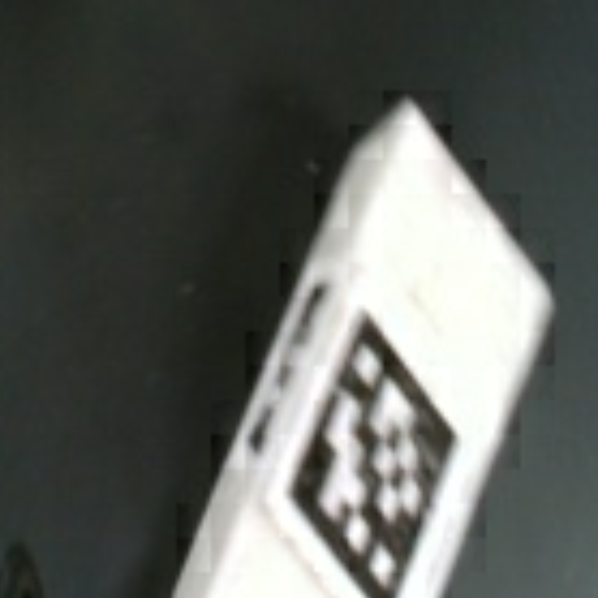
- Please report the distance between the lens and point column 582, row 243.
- Point column 582, row 243 appears at a camera distance of 14.7 cm.
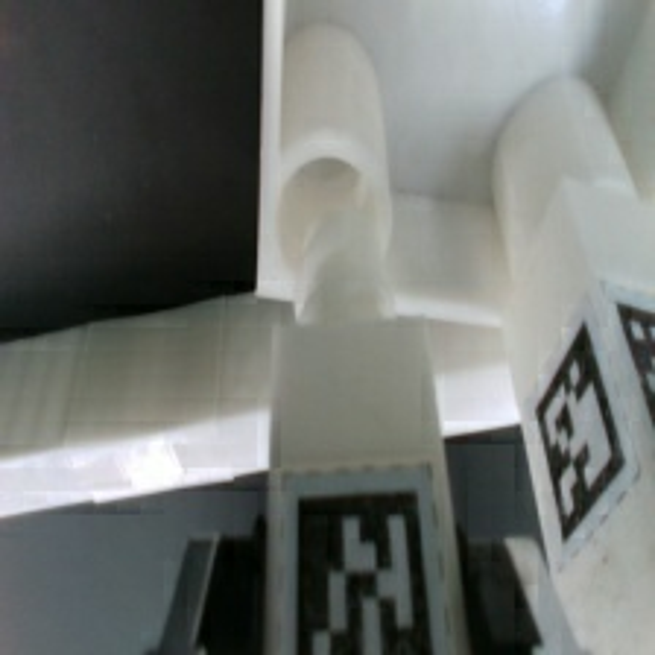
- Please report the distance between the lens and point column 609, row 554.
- Point column 609, row 554 appears at a camera distance of 9.3 cm.
